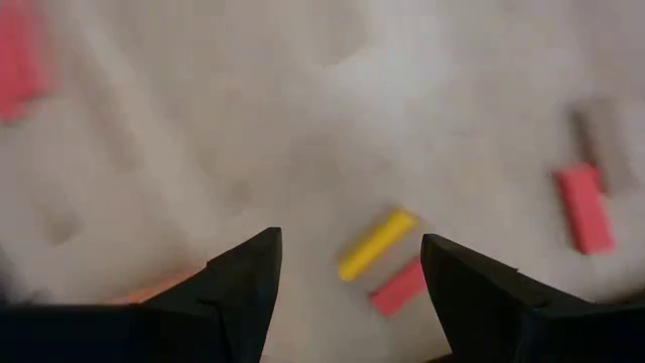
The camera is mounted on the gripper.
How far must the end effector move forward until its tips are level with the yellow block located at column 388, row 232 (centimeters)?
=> The approach-axis offset between the TCP and the yellow block located at column 388, row 232 is 13.9 centimeters.
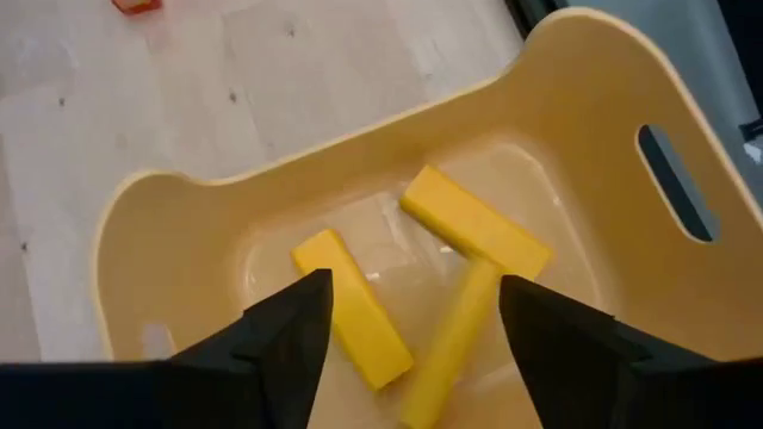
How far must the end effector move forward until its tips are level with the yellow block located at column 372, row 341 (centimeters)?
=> The approach-axis offset between the TCP and the yellow block located at column 372, row 341 is 5.0 centimeters.
